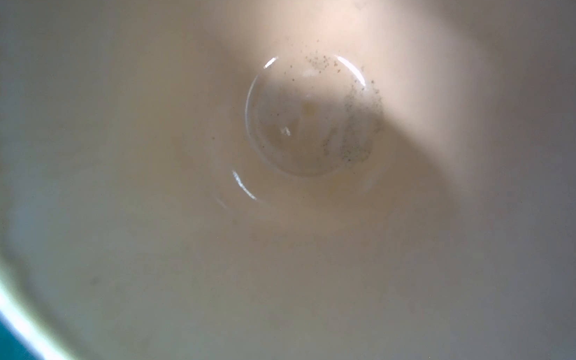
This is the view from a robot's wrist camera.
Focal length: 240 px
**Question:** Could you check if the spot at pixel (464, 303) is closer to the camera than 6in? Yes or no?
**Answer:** Yes.

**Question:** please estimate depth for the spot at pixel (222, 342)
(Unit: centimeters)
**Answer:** It's about 5.9cm away.

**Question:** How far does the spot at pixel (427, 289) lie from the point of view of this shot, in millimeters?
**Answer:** The spot at pixel (427, 289) sits about 66mm away.

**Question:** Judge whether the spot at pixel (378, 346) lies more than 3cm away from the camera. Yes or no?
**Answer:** Yes.

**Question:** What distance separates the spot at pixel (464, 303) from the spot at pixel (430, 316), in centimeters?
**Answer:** That's roughly 0.9cm.

